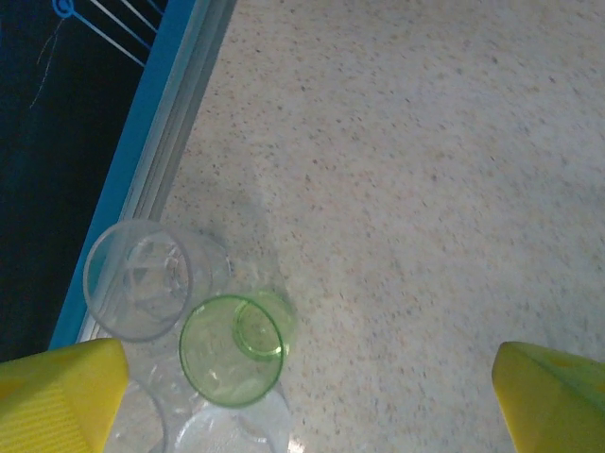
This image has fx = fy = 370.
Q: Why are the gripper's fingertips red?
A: They aren't red; the fingertips are yellow.
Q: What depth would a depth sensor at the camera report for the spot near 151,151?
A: Close to 0.357 m.
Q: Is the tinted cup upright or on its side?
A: It is standing upright, with its open rim facing up.
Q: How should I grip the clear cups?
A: Grip them gently around the sides, taking care not to knock the cups beside them.
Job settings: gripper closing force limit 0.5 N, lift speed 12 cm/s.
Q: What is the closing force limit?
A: The gripper's closing force limit is 0.5 N.
